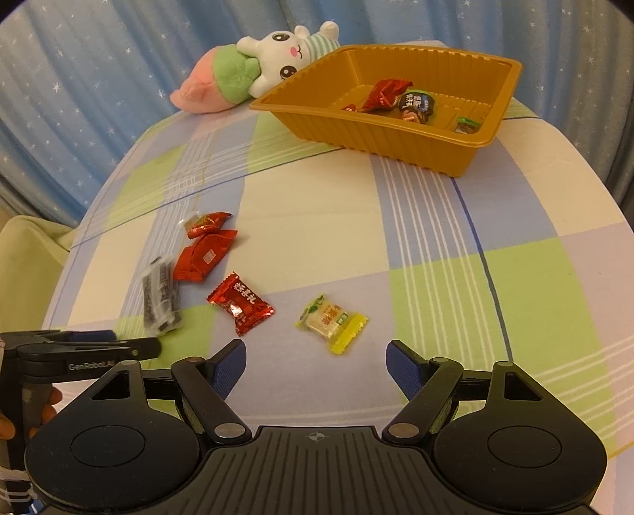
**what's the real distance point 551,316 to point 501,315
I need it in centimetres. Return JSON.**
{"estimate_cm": 4.0}

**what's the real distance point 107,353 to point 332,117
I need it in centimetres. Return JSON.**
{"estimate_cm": 26.7}

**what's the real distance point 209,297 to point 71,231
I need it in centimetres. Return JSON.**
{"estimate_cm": 130.5}

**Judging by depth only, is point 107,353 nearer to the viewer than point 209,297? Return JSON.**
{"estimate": true}

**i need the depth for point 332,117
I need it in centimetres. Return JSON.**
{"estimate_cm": 24.1}

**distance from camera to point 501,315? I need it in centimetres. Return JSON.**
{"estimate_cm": 16.9}

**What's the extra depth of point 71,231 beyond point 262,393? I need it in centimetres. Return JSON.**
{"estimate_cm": 81.8}

